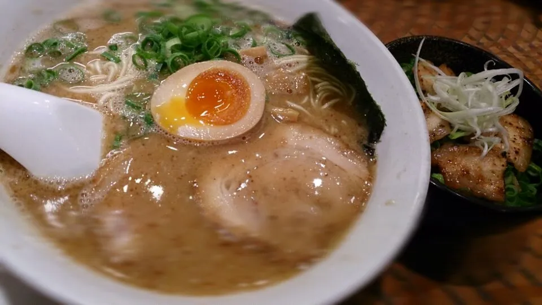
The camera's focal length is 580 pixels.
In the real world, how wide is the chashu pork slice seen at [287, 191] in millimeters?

76 mm

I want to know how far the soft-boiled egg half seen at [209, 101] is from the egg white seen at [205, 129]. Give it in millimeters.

15 mm

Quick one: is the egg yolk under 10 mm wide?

no

